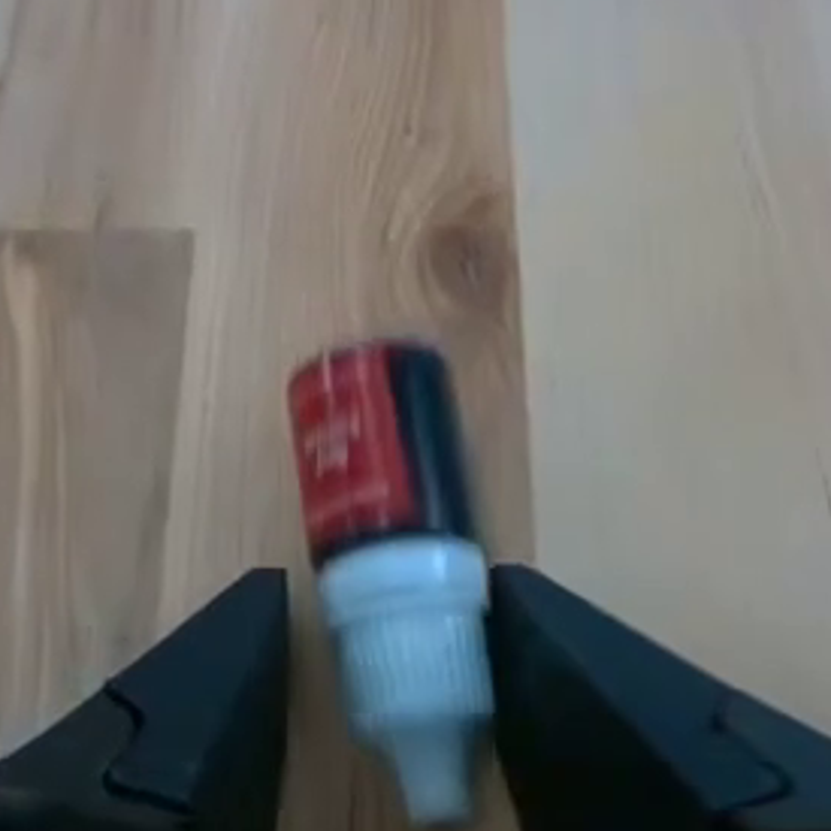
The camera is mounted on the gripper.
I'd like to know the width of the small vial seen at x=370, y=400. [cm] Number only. 1.7
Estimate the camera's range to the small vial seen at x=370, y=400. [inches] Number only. 4.1
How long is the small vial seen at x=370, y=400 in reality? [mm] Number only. 49
